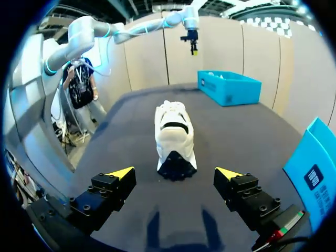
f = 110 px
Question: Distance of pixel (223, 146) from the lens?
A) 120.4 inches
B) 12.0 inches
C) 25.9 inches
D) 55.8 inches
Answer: B)

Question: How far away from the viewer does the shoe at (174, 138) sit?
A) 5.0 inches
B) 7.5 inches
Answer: B)

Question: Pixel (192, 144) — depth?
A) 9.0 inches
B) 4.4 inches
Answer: A)

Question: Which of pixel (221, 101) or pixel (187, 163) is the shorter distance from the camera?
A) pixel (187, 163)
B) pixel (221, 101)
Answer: A)

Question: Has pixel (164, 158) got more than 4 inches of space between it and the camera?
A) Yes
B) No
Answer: A)

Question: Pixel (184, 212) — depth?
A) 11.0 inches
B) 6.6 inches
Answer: B)

